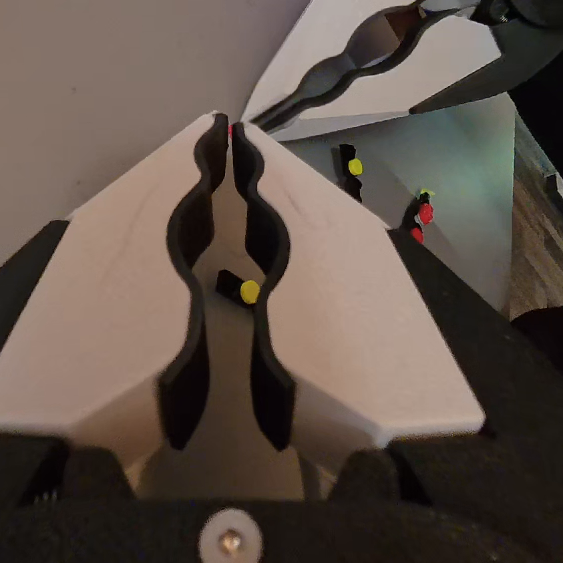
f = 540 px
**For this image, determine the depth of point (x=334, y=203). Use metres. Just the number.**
0.102

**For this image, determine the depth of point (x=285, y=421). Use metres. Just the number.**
0.081

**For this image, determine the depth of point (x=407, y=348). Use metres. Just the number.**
0.079

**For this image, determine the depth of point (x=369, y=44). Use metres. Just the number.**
0.325

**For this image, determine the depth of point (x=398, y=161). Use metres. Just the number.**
0.326

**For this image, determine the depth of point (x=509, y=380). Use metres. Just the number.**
0.076

